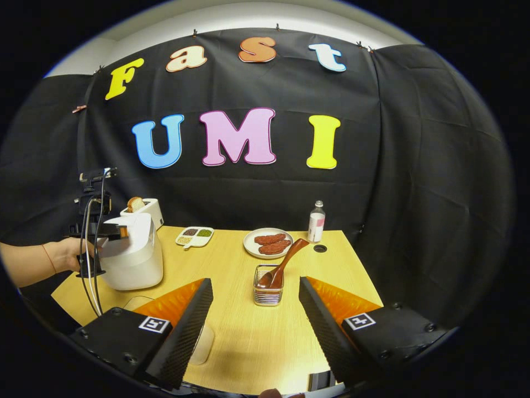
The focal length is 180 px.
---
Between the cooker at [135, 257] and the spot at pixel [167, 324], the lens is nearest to the spot at pixel [167, 324].
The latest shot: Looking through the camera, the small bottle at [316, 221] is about 66.4 cm away.
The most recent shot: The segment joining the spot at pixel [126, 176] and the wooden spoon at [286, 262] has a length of 97.6 cm.
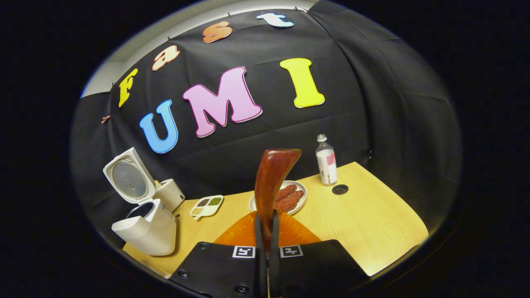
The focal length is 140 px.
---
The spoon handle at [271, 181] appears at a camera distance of 10.3 cm.
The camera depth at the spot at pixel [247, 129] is 61.6 cm.
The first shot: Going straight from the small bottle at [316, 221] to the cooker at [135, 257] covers 63.1 cm.
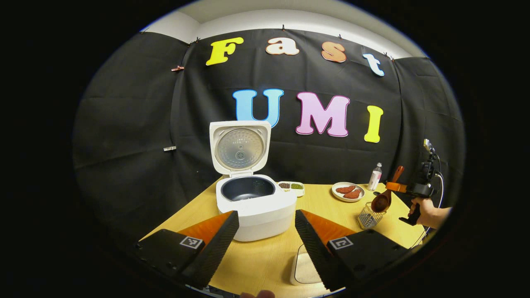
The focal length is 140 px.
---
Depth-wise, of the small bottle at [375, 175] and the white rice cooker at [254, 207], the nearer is the white rice cooker.
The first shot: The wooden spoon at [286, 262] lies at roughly 42.6 cm from the camera.
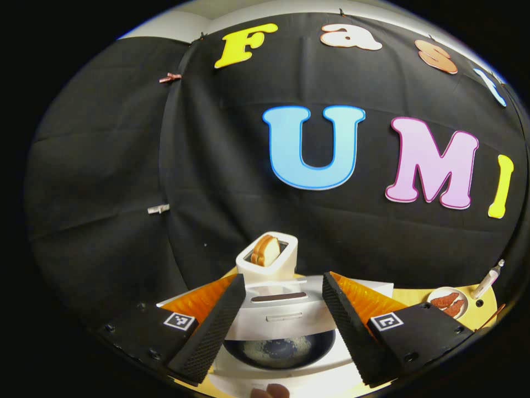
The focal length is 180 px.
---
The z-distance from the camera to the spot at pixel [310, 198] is 54.2 cm.
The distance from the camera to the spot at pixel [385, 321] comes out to 5.2 cm.
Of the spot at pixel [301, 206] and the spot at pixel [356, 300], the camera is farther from the spot at pixel [301, 206].
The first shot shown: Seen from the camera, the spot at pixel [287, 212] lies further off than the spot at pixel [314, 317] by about 84.1 cm.
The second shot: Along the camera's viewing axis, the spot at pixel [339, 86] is 53.7 cm out.
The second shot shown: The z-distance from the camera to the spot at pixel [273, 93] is 56.3 cm.
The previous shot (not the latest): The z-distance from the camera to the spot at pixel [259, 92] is 74.0 cm.
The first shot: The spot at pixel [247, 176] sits 86.3 cm from the camera.
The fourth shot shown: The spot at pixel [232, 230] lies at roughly 69.9 cm from the camera.
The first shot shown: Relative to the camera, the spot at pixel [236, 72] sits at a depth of 66.8 cm.
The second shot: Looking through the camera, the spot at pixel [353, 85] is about 52.9 cm away.
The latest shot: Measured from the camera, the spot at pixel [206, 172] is 64.8 cm away.
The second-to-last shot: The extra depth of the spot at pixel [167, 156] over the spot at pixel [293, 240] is 44.3 cm.
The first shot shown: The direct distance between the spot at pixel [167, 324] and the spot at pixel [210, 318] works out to 41.7 cm.
